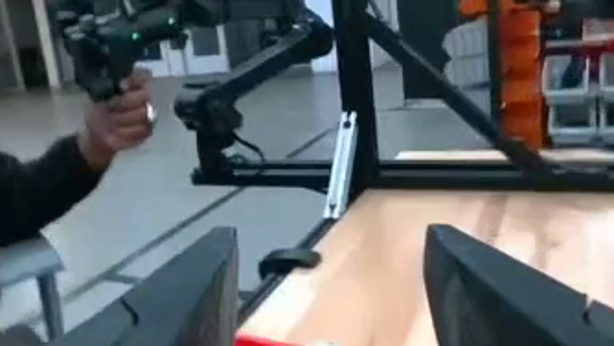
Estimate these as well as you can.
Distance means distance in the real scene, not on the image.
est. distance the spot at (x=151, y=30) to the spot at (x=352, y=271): 0.31 m
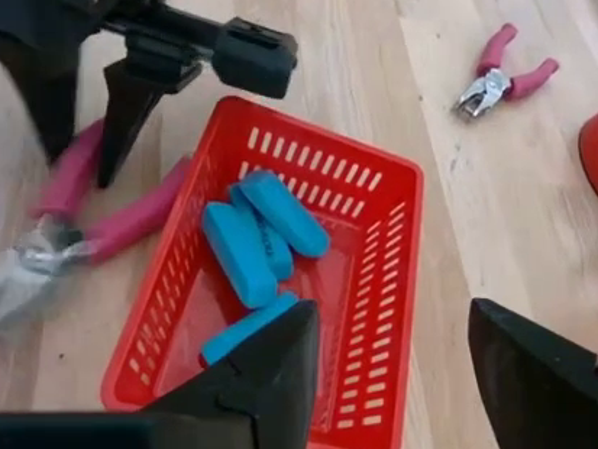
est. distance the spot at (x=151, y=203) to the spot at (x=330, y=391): 0.13 m
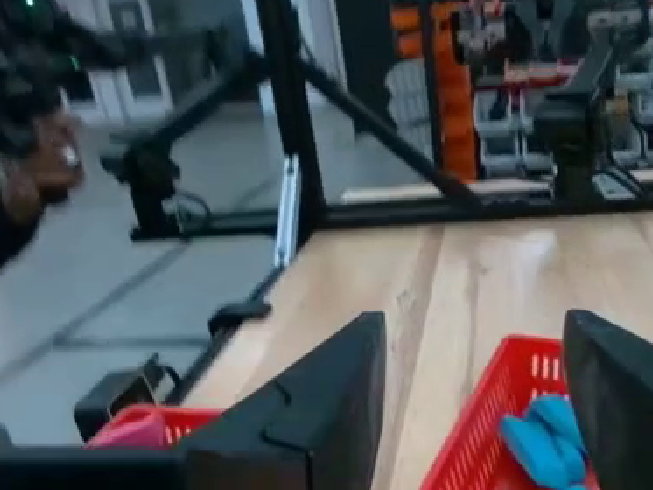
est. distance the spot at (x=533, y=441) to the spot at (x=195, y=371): 0.30 m
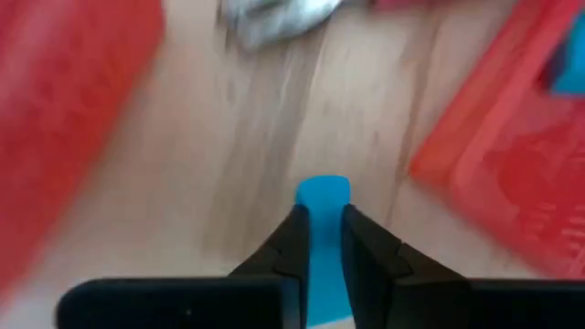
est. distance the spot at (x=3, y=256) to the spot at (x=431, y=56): 0.17 m
